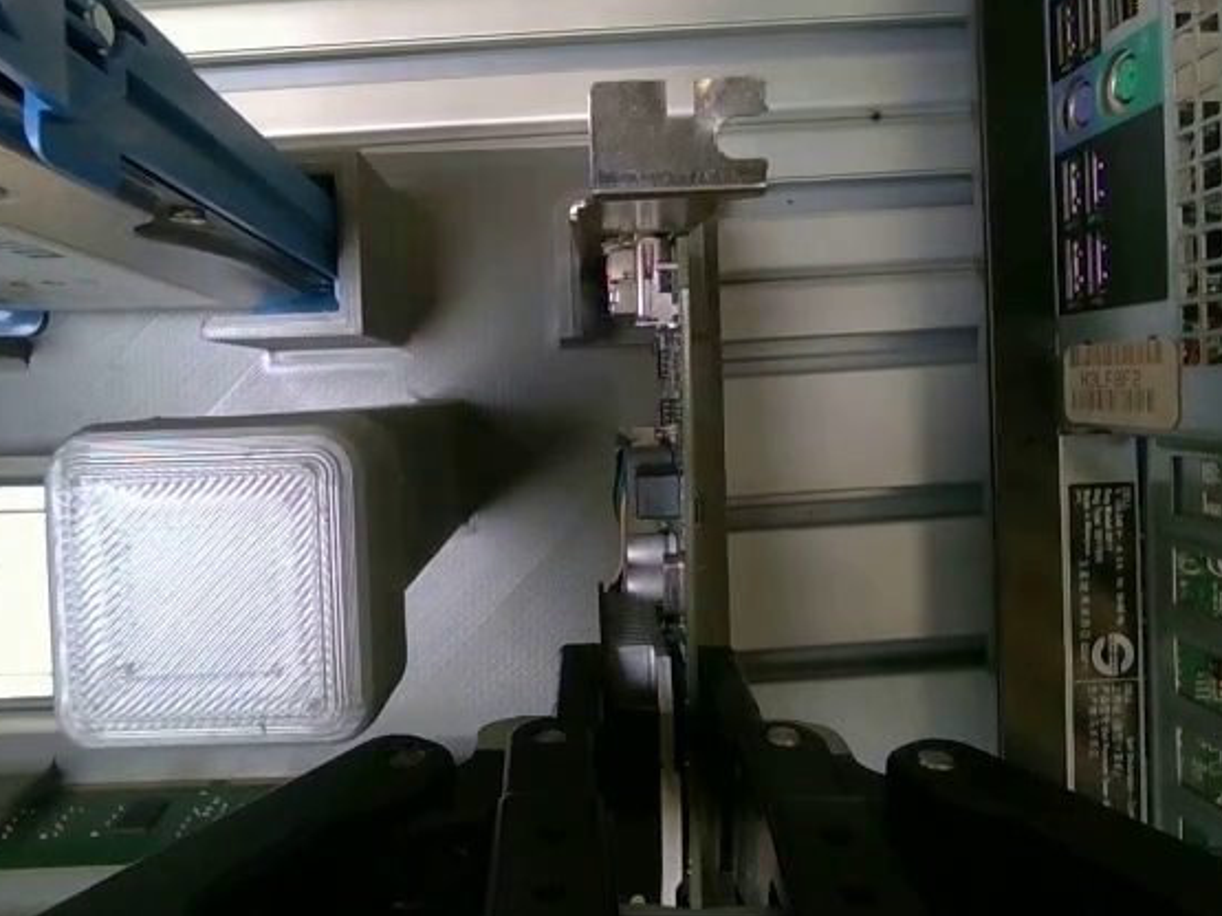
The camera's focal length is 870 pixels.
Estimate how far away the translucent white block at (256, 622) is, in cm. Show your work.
True span ≈ 2.7 cm
Endpoints: (247, 420), (262, 741)
Apparent span = √((262 - 247)² + (741 - 420)²) = 321 px
Distance from the camera = focal length · true span / apparent span = 870 · 2.7 / 321 = 7.3 cm
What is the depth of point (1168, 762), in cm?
20.0
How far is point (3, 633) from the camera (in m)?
0.195
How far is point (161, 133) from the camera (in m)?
0.102
